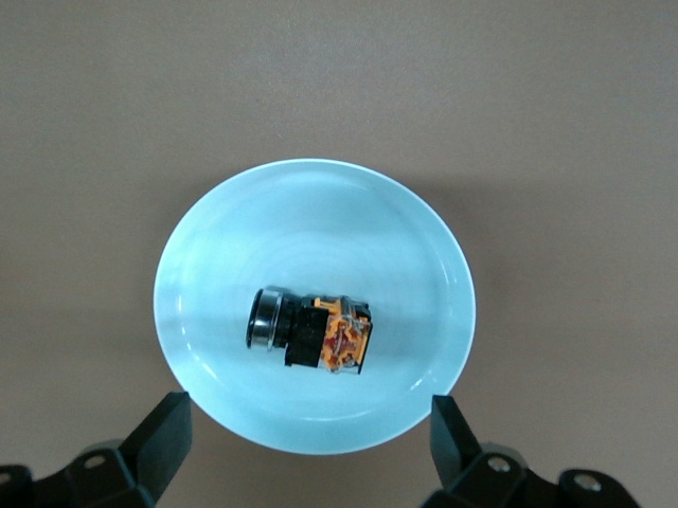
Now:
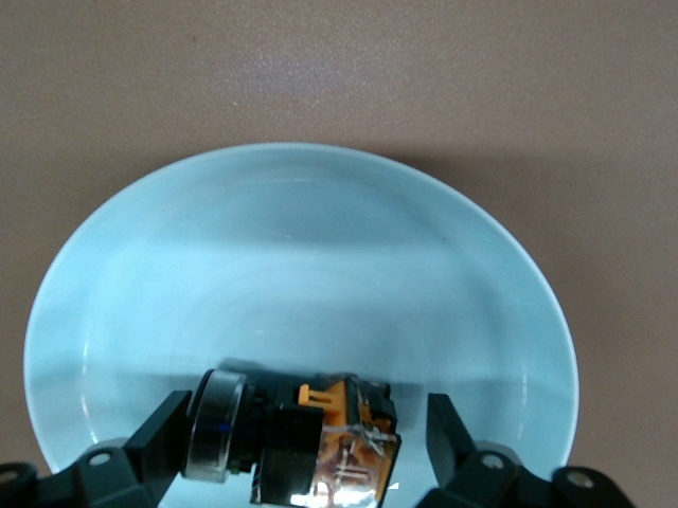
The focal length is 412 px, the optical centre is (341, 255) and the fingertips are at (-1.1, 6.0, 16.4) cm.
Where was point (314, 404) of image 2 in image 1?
[323, 307]
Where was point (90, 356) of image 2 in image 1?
[185, 287]
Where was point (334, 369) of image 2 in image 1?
[334, 292]
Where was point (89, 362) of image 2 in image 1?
[184, 290]
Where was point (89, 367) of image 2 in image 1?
[184, 293]
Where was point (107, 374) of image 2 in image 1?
[194, 296]
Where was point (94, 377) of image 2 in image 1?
[186, 298]
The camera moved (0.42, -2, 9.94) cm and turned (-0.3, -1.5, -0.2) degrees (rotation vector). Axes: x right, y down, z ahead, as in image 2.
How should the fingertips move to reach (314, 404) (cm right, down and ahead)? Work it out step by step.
Match in image 1: (323, 307)
Lens distortion: small
Without the rotation = (323, 307) rotated by (0.3, 1.5, 0.2) degrees = (334, 305)
Shift in y = 305 - 404 = -99 px
Pixels from centre = 305 - 255 = 50 px
Depth = (focal length × move down - pixels from centre × move ahead) / shift = (412 × (-2) - 50 × 9.94) / (-99) = (-824 - 497) / (-99) = -1321 / (-99) = 13.3 cm
Right of the camera = (x - centre x) × depth / focal length = (314 - 341) × 13.3 / 412 = -0.9 cm
Down from the camera = (y - centre y) × depth / focal length = (404 - 255) × 13.3 / 412 = 4.8 cm
From the fingertips = (right, down, depth) - fingertips = (-0.9, 4.8, 13.3) - (-1.1, 6.0, 16.4) = (0.2, -1.2, -3.1) cm
Between the fingers? maybe
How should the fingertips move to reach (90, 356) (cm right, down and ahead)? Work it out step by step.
Match in image 1: (185, 287)
Lens distortion: small
Without the rotation = (185, 287) rotated by (0.3, 1.5, 0.2) degrees = (197, 284)
Shift in x = 197 - 90 = 107 px
Pixels from centre = 197 - 341 = -144 px
Depth = (focal length × move right - pixels from centre × move ahead) / shift = (412 × 0.42 - (-144) × 9.94) / 107 = (173.04 - (-1431.36)) / 107 = 1604.4 / 107 = 15.0 cm
Right of the camera ≈ -9.3 cm
Down from the camera ≈ 3.7 cm
From the fingertips = (right, down, depth) - fingertips = (-9.3, 3.7, 15.0) - (-1.1, 6.0, 16.4) = (-8.2, -2.3, -1.4) cm
Between the fingers? no
